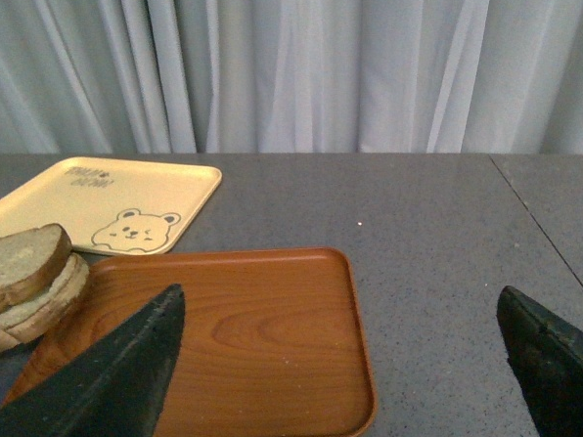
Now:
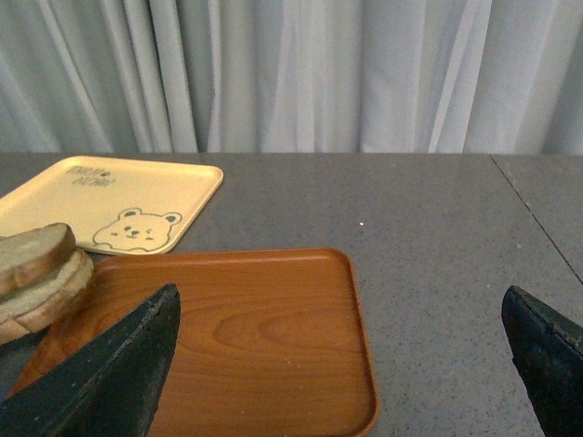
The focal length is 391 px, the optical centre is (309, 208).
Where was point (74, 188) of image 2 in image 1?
[73, 188]
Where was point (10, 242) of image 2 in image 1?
[7, 245]
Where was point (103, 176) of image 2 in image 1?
[102, 177]
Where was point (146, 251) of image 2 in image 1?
[144, 252]
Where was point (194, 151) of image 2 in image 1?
[192, 151]
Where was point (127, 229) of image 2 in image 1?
[126, 229]
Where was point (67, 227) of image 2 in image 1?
[62, 231]
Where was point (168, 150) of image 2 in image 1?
[167, 150]
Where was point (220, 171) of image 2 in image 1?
[219, 171]
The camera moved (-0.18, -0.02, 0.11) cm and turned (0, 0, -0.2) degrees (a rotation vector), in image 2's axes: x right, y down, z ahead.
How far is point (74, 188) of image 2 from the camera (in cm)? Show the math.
Match in image 1: (73, 188)
Lens distortion: small
Corrected for the turn = (73, 188) rotated by (0, 0, 0.2) degrees = (73, 187)
Parallax in x = 73 - 74 = -1 px, too small to triangulate
Estimated depth: about 62.2 cm
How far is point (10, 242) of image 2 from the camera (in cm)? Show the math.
Match in image 1: (7, 245)
Lens distortion: small
Corrected for the turn = (7, 245) rotated by (0, 0, 0.2) degrees = (7, 244)
Parallax in x = 7 - 10 = -3 px, too small to triangulate
Estimated depth: about 39.4 cm
